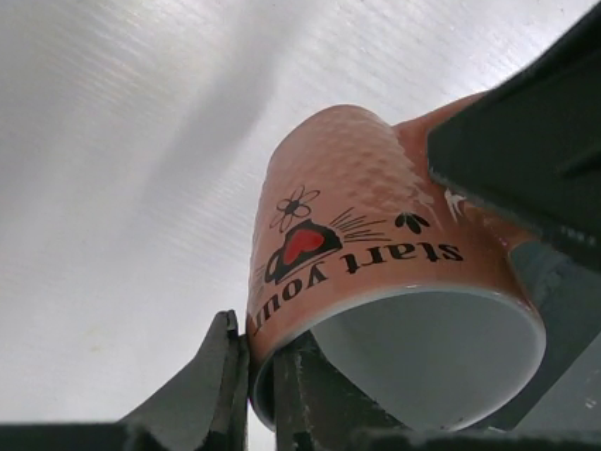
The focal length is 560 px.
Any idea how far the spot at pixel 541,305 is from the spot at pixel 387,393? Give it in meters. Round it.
0.24

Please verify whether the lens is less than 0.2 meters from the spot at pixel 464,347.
yes

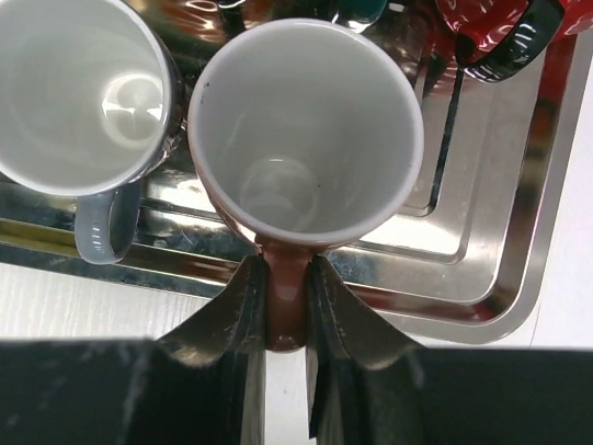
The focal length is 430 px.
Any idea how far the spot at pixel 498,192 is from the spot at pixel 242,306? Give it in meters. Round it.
0.19

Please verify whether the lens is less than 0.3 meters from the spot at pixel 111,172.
yes

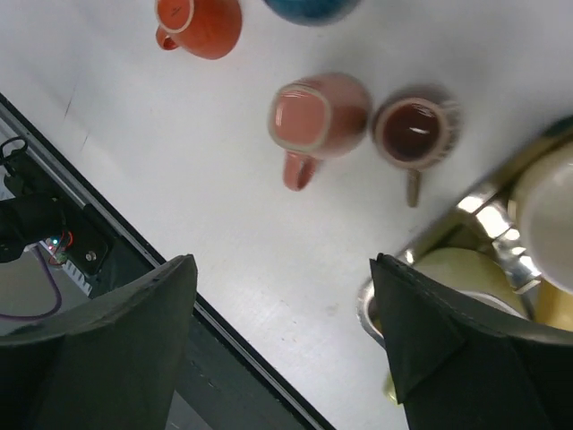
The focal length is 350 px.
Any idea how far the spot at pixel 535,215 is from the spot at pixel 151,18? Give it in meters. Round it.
0.37

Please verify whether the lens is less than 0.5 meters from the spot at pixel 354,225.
yes

